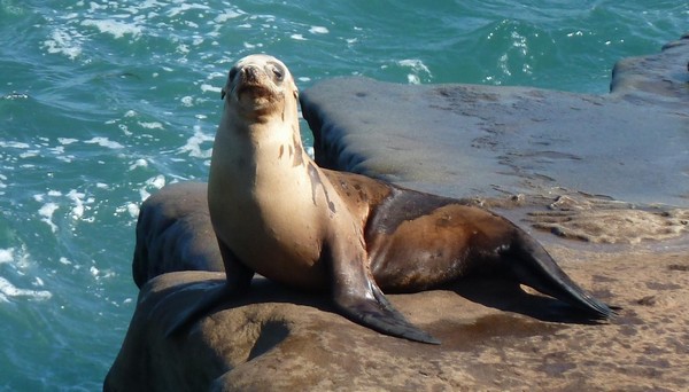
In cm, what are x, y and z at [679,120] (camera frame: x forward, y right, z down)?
(1641, 214, -48)

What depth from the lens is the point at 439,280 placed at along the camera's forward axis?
9445 millimetres

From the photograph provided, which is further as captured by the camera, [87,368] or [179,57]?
[179,57]

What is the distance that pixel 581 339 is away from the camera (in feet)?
27.5

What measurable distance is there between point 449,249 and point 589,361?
1564 mm

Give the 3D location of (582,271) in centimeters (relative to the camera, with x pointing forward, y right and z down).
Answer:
(989, 92, 29)

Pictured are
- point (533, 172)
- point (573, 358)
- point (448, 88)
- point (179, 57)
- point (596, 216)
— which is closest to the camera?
point (573, 358)

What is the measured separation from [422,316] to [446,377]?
1175mm

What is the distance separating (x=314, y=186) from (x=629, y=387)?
5.43 ft

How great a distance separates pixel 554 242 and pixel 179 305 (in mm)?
2175

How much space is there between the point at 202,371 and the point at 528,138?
697cm

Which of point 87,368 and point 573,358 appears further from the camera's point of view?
point 87,368

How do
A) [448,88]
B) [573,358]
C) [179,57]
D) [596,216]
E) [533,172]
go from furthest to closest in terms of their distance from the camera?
[179,57]
[448,88]
[533,172]
[596,216]
[573,358]

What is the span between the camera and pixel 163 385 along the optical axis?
955 cm

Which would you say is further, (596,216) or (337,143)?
(337,143)

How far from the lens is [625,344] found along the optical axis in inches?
328

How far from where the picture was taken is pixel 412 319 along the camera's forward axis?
28.4 ft

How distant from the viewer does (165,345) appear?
30.1 ft

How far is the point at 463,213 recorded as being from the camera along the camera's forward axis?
966 centimetres

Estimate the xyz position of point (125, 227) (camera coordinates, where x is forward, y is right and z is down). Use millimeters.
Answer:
(19484, -1659, 239)

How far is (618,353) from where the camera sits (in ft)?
26.8

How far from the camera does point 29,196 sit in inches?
794

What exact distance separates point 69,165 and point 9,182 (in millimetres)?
967
